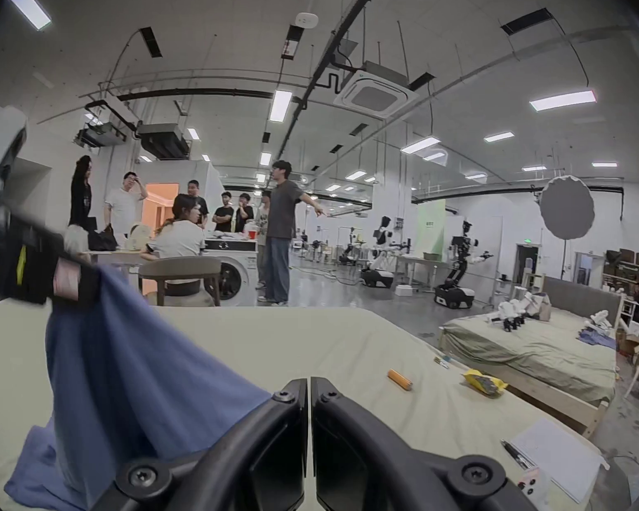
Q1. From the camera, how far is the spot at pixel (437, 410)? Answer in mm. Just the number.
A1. 369

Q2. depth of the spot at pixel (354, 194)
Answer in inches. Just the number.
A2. 347.6

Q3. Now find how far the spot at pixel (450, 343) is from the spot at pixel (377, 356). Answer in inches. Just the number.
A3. 40.1

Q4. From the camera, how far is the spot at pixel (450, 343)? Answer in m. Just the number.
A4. 1.311

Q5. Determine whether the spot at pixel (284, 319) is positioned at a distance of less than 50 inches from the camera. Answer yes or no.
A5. yes

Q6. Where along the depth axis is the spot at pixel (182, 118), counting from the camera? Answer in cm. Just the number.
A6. 664.0

